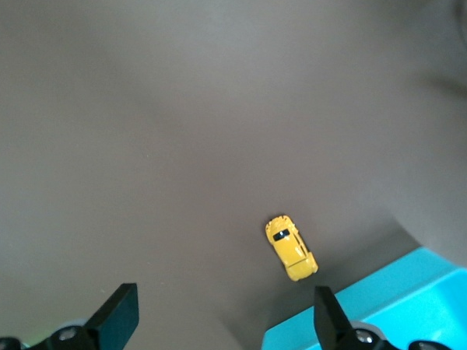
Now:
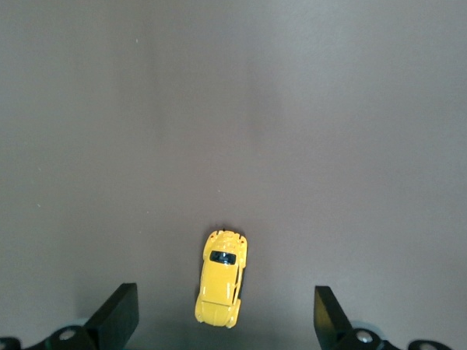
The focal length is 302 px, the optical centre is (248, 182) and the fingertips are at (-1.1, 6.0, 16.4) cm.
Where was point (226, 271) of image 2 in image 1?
[289, 241]
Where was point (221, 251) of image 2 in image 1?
[278, 232]
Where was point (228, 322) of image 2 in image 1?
[312, 269]
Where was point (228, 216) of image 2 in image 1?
[268, 210]
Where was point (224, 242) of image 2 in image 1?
[276, 226]
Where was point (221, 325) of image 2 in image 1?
[310, 274]
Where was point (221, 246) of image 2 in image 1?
[276, 229]
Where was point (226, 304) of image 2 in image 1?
[303, 258]
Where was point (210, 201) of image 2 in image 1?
[251, 210]
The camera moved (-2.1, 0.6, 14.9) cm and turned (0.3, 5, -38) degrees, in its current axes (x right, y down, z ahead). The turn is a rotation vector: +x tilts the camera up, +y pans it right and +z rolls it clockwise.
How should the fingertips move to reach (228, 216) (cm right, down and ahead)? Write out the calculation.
In image 1: (268, 210)
Lens distortion: small
With the camera's turn undone = (268, 210) rotated by (-0.3, -5, 38) degrees = (222, 209)
Shift in y = 209 − 216 = -7 px, too small to triangulate
Estimated depth ≈ 33.1 cm
Right of the camera = (x − centre x) × depth / focal length = (228 − 248) × 33.1 / 302 = -2.2 cm
Down from the camera = (y − centre y) × depth / focal length = (216 − 182) × 33.1 / 302 = 3.7 cm
Offset = (right, down, depth) − fingertips = (-2.2, 3.7, 33.1) − (-1.1, 6.0, 16.4) = (-1.1, -2.3, 16.7) cm
Between the fingers? no
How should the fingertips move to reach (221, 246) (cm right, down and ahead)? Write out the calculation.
In image 1: (276, 229)
Lens distortion: small
With the camera's turn undone = (276, 229) rotated by (-0.3, -5, 38) degrees = (216, 229)
Shift in y = 229 − 246 = -17 px
Pixels from centre = 229 − 182 = 47 px
Depth = (focal length × move down − pixels from centre × move ahead) / shift = (302 × 0.6 − 47 × 14.9) / (-17) = (181.2 − 700.3) / (-17) = -519.1 / (-17) = 30.5 cm
Right of the camera = (x − centre x) × depth / focal length = (221 − 248) × 30.5 / 302 = -2.7 cm
Down from the camera = (y − centre y) × depth / focal length = (246 − 182) × 30.5 / 302 = 6.5 cm
Offset = (right, down, depth) − fingertips = (-2.7, 6.5, 30.5) − (-1.1, 6.0, 16.4) = (-1.6, 0.5, 14.1) cm
Between the fingers? no
